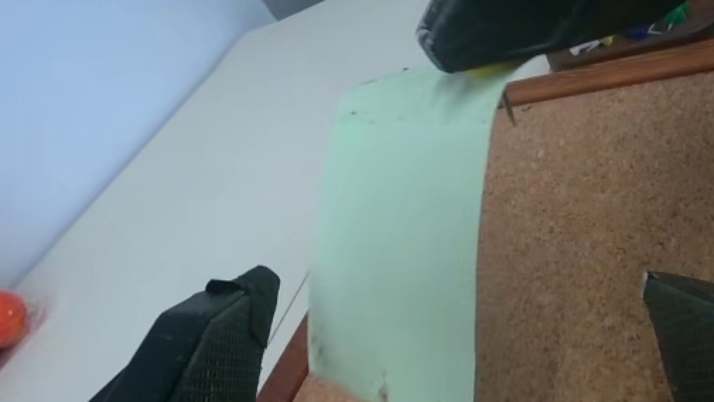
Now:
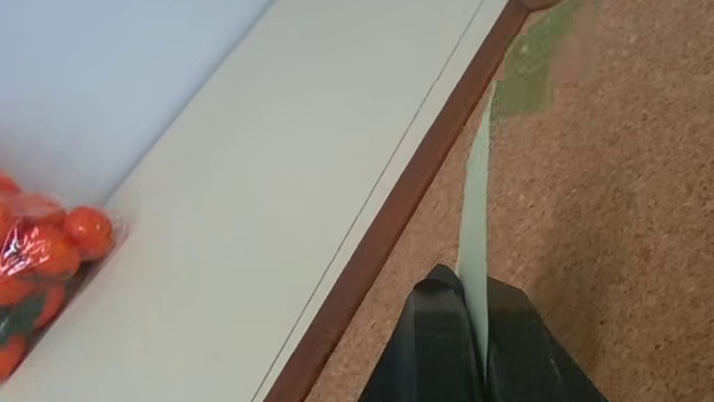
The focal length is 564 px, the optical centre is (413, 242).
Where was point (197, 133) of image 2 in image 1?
[123, 211]
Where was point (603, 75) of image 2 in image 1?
[515, 186]
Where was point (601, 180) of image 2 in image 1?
[514, 290]
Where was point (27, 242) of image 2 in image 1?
out of view
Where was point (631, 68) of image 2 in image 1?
[539, 181]
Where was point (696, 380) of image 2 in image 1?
out of view
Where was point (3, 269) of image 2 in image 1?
out of view
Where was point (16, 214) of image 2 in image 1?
out of view
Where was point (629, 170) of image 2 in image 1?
[538, 282]
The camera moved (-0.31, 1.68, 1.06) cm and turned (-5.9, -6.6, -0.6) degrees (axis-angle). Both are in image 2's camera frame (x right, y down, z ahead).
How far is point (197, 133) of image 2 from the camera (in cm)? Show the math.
In image 1: (123, 211)
Lens distortion: small
Without the rotation = (123, 211) rotated by (5.9, 6.6, 0.6) degrees = (199, 153)
Disparity in y = 153 − 133 = 20 px
Pixels from centre = 153 − 242 = -89 px
Depth = (focal length × move down − pixels from centre × move ahead) / disparity = (564 × 1.68 − (-89) × 1.06) / 20 = (947.52 − (-94.34)) / 20 = 1041.86 / 20 = 52.1 cm
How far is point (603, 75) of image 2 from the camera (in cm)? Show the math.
In image 1: (515, 186)
Lens distortion: small
Without the rotation = (515, 186) rotated by (5.9, 6.6, 0.6) degrees = (587, 125)
Disparity in y = 125 − 75 = 50 px
Pixels from centre = 125 − 242 = -117 px
Depth = (focal length × move down − pixels from centre × move ahead) / disparity = (564 × 1.68 − (-117) × 1.06) / 50 = (947.52 − (-124.02)) / 50 = 1071.54 / 50 = 21.4 cm
